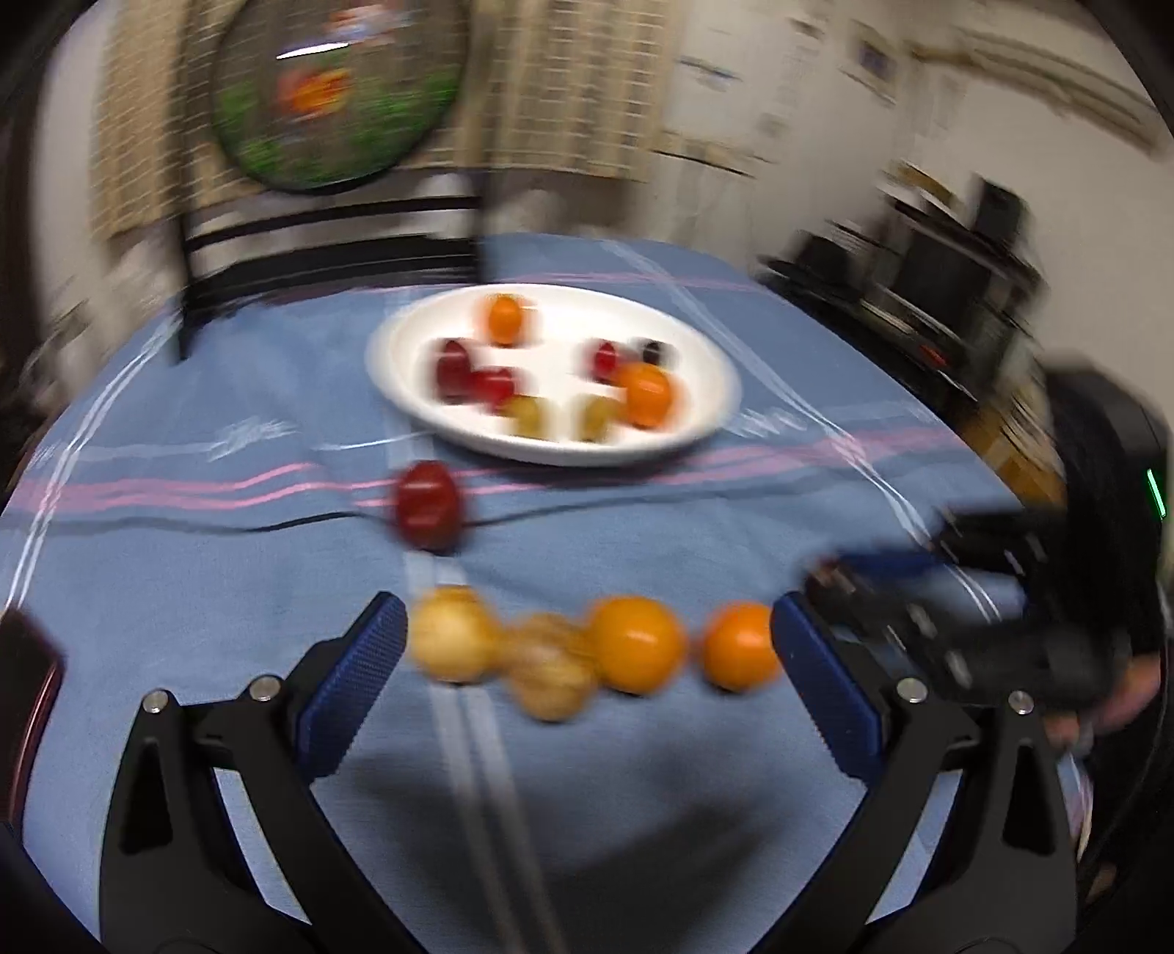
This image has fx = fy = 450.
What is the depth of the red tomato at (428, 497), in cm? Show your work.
Real span ≈ 4.0 cm
Endpoints: (428, 461), (428, 550)
Apparent span = 550 − 461 = 89 px
Depth = focal length × real span / apparent span = 450 × 4.0 / 89 = 20.2 cm
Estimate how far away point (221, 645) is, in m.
0.138
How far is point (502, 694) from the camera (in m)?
0.158
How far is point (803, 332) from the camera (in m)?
0.499
